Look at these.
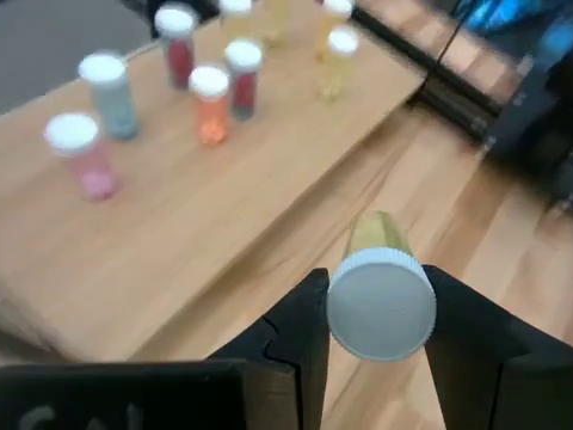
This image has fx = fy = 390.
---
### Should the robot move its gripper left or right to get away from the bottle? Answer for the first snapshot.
right

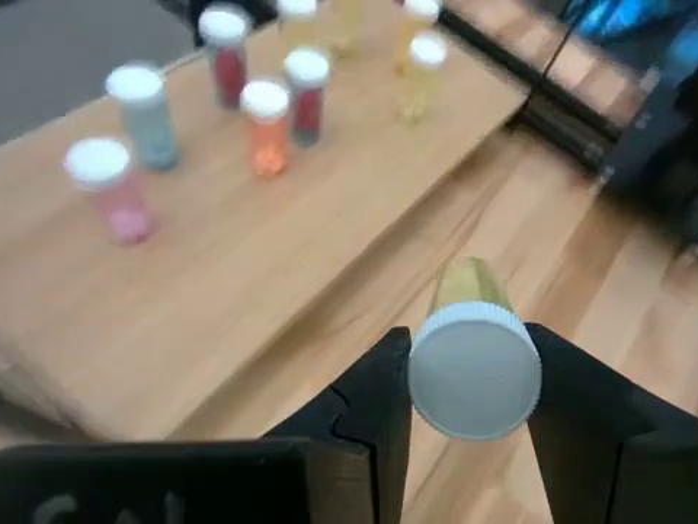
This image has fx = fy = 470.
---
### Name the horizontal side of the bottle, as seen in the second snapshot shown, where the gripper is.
right

